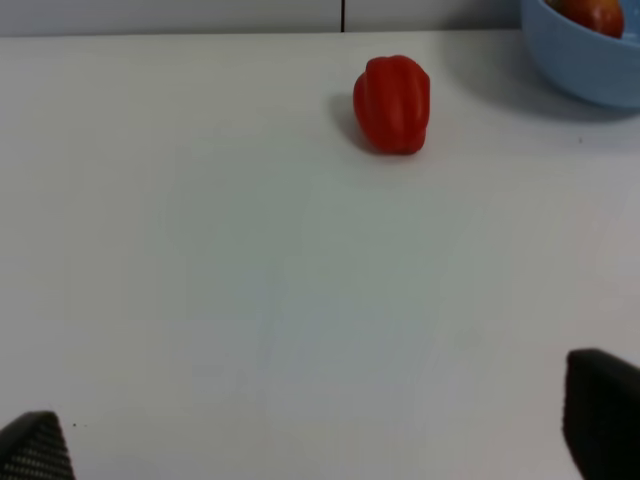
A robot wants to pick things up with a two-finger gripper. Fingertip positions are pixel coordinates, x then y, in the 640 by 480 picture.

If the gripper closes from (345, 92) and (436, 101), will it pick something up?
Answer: Yes

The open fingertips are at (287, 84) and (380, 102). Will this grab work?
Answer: No

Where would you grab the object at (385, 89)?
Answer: [[342, 101], [439, 105]]

